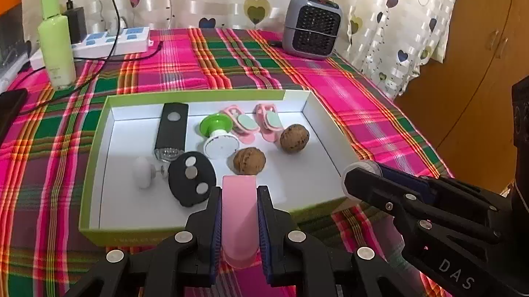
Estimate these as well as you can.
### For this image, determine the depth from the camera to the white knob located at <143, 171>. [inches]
7 inches

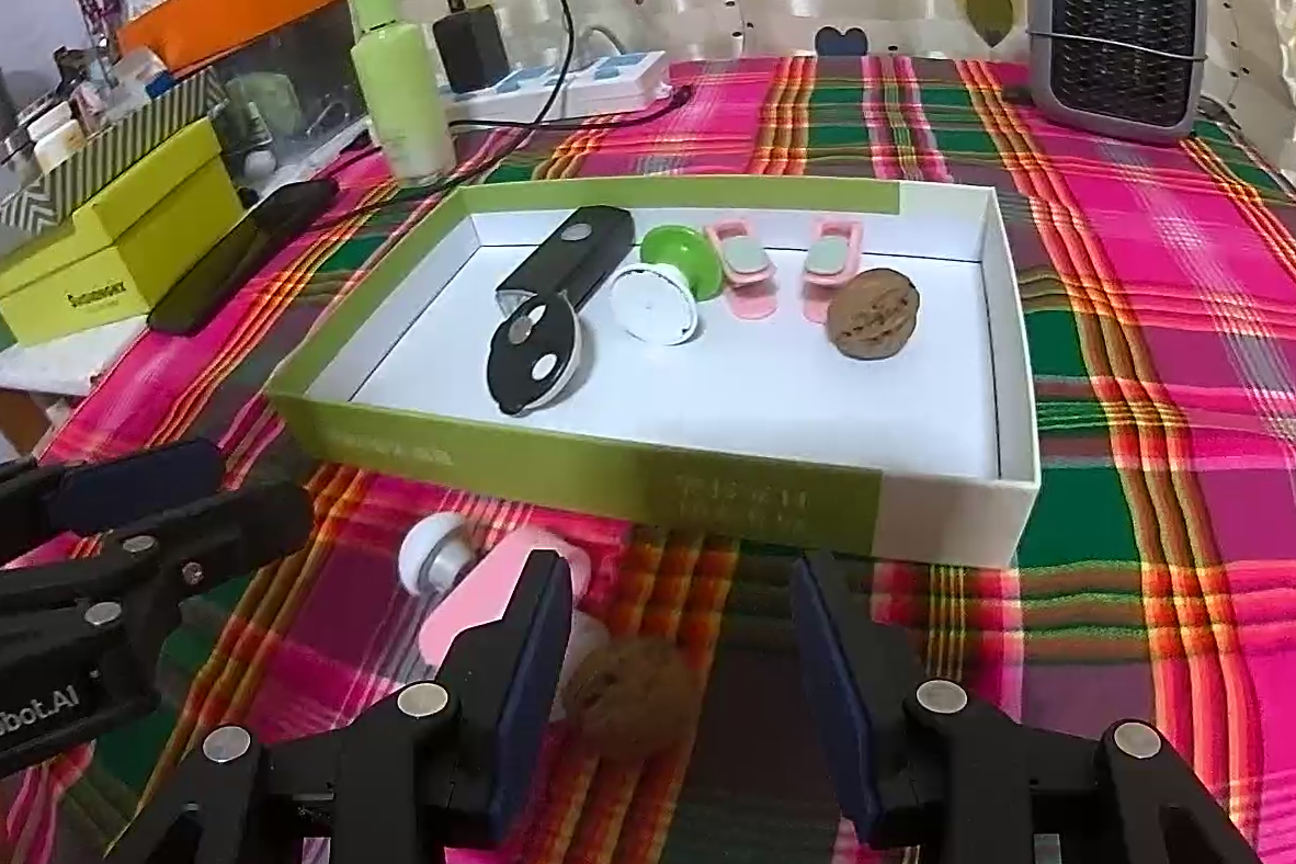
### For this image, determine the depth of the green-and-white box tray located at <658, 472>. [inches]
7 inches

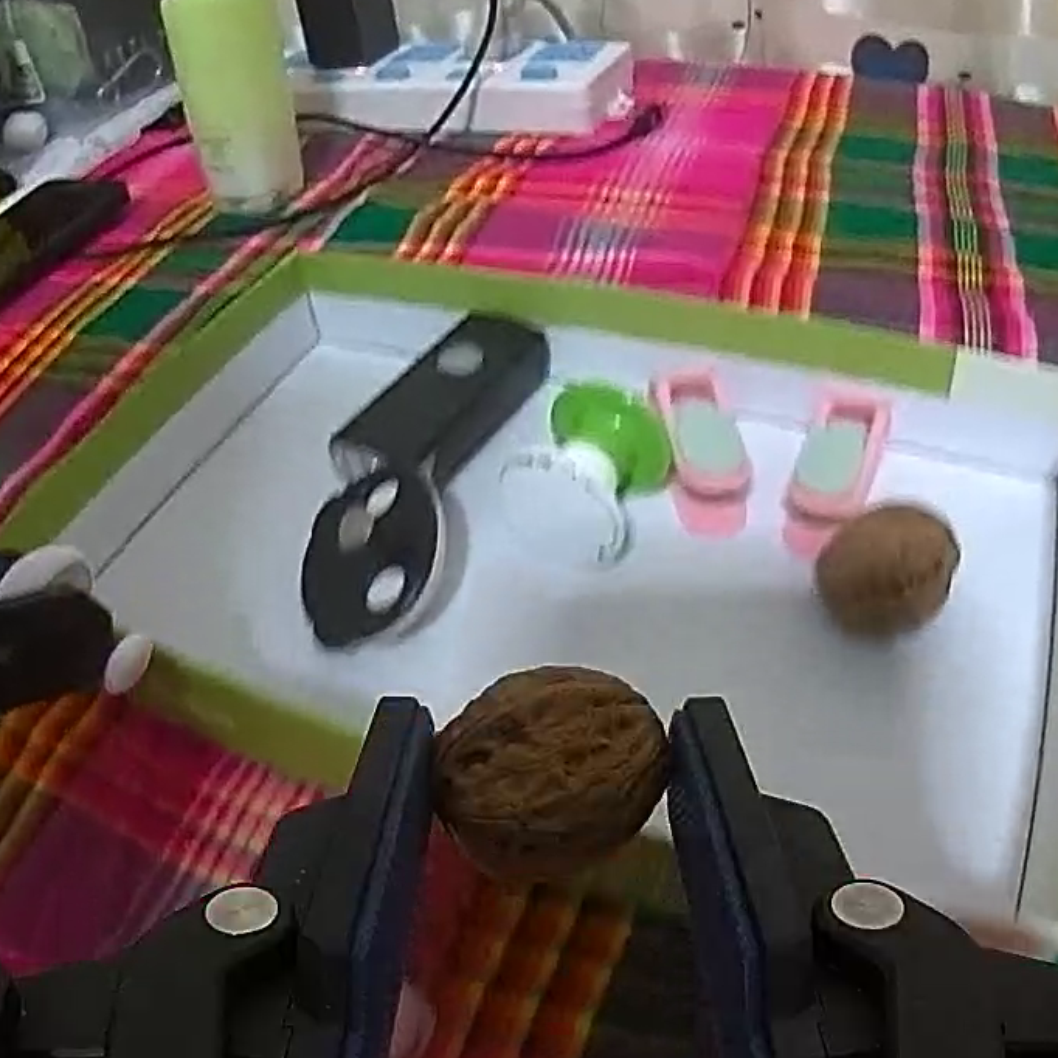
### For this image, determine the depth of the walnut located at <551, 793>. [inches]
4 inches

